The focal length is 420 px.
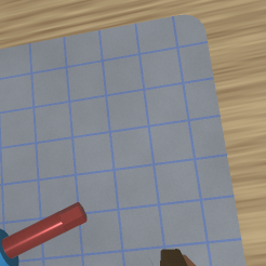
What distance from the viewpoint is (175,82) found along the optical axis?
0.213 m

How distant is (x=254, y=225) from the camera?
0.192 m

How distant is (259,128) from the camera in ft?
0.667

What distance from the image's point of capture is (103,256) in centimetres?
19.4

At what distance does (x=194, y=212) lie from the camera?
0.639ft

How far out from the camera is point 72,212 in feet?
0.600

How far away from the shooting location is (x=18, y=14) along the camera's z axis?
0.772 ft

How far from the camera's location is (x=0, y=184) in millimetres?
209

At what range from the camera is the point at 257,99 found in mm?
207
